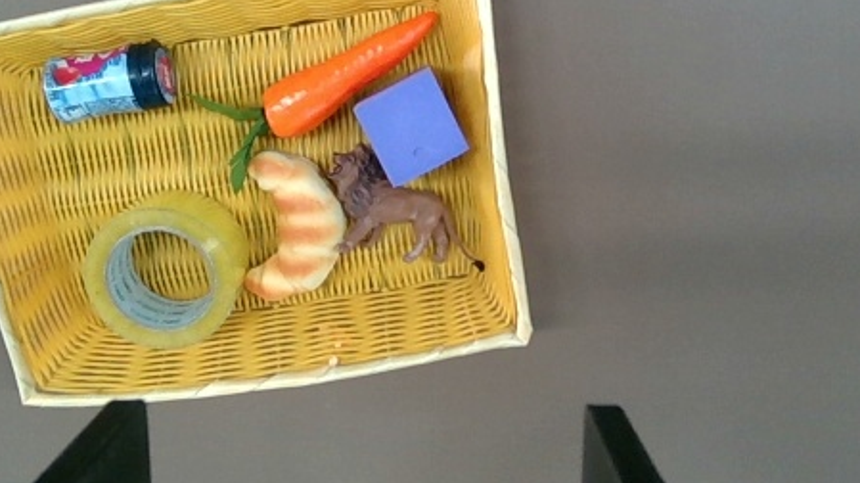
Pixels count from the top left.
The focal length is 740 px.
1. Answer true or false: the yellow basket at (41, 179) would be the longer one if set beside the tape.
true
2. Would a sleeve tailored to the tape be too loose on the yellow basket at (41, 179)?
no
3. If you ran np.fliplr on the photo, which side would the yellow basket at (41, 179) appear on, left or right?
right
